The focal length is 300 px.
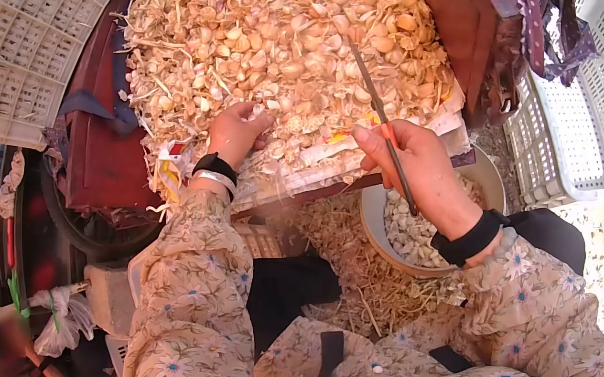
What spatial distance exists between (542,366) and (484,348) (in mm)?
85

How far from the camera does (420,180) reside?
233 millimetres

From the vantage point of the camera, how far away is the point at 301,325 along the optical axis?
0.395m

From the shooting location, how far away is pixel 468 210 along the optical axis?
22.1 cm

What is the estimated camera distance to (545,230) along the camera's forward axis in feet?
0.825

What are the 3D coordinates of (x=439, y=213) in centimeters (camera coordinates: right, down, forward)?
(11.6, 2.0, 23.0)

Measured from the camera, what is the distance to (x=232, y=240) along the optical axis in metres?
0.306

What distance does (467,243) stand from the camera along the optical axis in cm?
22.0

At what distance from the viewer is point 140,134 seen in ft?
1.565

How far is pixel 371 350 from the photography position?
309 millimetres

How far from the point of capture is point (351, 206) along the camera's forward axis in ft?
2.379

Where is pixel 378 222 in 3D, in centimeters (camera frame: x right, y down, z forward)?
(18.1, 8.0, 67.4)

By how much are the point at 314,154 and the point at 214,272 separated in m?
0.198

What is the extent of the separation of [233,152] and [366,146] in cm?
17.8

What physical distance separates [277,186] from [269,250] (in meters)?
0.399

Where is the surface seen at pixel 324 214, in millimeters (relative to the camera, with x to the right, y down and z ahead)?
(56, 67, 739)
